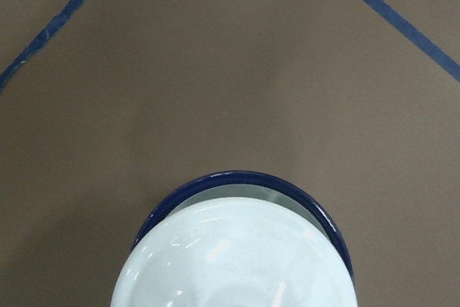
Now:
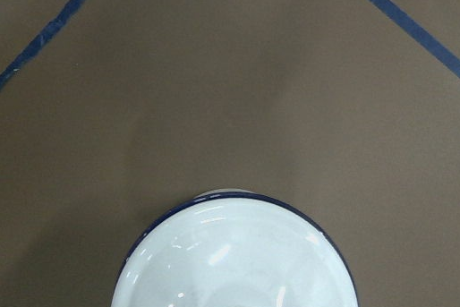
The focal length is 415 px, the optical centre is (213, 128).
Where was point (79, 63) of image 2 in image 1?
[83, 56]
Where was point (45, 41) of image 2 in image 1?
[50, 35]
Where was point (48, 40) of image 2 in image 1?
[53, 34]
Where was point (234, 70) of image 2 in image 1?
[229, 60]
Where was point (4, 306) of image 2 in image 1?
[14, 286]
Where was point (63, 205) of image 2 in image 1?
[69, 190]
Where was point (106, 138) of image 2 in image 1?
[110, 126]
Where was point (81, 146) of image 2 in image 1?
[86, 134]
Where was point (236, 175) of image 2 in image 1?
[233, 160]
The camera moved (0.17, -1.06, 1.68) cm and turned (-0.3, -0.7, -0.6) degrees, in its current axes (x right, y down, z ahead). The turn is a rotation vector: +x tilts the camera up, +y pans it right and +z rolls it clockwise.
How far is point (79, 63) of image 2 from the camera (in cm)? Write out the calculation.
Match in image 1: (83, 56)
Lens distortion: small
With the camera's turn undone = (83, 56) rotated by (0.3, 0.7, 0.6) degrees = (89, 53)
Shift in x = 89 − 79 = 10 px
Pixels from centre = 89 − 213 = -124 px
Depth = (focal length × move right − pixels from centre × move ahead) / shift = (415 × 0.17 − (-124) × 1.68) / 10 = (70.55 − (-208.32)) / 10 = 278.87 / 10 = 27.9 cm
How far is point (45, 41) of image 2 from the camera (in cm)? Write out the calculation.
Match in image 1: (50, 35)
Lens distortion: small
With the camera's turn undone = (50, 35) rotated by (0.3, 0.7, 0.6) degrees = (57, 31)
Shift in x = 57 − 45 = 12 px
Pixels from centre = 57 − 213 = -156 px
Depth = (focal length × move right − pixels from centre × move ahead) / shift = (415 × 0.17 − (-156) × 1.68) / 12 = (70.55 − (-262.08)) / 12 = 332.63 / 12 = 27.7 cm
